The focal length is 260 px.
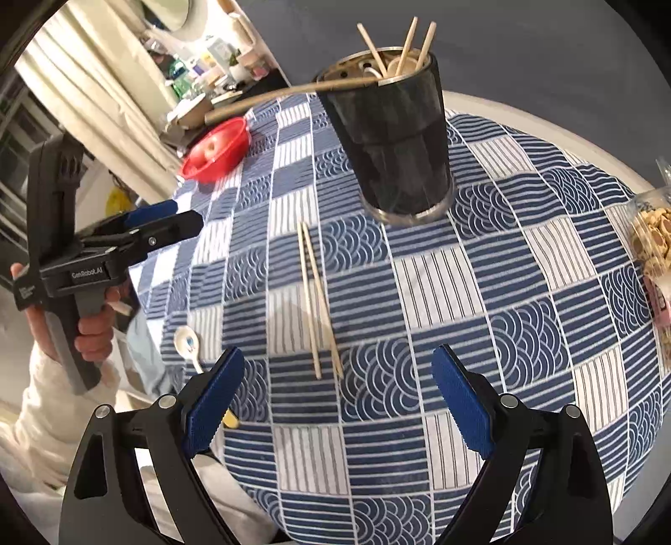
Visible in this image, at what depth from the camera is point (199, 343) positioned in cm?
30.5

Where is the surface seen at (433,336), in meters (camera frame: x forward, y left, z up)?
(0.212, -0.086, -0.051)

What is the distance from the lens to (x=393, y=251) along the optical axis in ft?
0.855

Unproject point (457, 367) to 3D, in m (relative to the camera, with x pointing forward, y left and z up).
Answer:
(0.089, -0.048, -0.035)

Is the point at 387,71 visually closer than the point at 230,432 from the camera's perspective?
Yes

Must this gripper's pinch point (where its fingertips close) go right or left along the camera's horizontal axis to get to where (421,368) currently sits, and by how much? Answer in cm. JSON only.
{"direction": "right", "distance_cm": 7.4}

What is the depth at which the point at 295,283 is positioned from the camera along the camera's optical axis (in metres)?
0.288

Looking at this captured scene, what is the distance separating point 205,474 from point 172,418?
257mm

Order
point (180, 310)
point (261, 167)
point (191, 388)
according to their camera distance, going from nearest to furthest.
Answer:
1. point (191, 388)
2. point (180, 310)
3. point (261, 167)

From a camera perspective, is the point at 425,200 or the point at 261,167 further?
the point at 261,167

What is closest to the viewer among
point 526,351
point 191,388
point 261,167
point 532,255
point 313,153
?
point 191,388

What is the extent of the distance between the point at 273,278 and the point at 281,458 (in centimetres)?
20.3

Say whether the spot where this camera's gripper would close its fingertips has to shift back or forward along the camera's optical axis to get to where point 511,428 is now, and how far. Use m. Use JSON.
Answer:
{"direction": "back", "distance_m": 0.075}

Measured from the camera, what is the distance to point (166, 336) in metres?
0.337

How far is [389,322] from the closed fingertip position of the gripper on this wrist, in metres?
0.115

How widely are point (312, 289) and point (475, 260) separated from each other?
172mm

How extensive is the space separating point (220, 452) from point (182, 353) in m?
0.146

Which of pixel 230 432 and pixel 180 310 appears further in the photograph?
pixel 180 310

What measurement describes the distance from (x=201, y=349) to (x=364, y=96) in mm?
334

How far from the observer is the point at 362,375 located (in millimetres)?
221

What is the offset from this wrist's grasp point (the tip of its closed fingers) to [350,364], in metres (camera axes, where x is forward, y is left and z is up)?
(0.099, -0.014, -0.042)

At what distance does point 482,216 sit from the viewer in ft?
0.783

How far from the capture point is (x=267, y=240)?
333 millimetres

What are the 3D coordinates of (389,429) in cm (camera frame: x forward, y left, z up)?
(19.1, -4.7, -12.9)

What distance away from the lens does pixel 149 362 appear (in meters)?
0.736

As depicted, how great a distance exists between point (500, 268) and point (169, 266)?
1.661 feet

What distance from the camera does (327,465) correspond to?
0.193 meters
